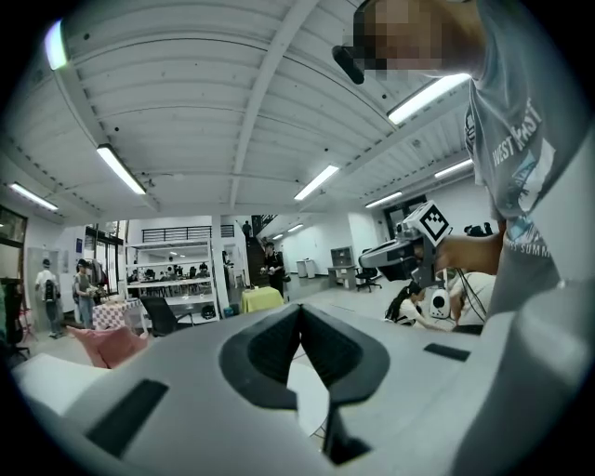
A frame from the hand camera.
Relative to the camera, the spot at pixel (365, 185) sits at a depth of 3.49 m.
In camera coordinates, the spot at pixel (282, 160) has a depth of 2.12 m.
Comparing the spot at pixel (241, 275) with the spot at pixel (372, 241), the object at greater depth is the spot at pixel (241, 275).
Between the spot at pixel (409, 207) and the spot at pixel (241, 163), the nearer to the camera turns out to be the spot at pixel (241, 163).
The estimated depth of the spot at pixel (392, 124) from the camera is 1.46 m.
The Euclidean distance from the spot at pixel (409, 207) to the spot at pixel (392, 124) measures 3.69 m.
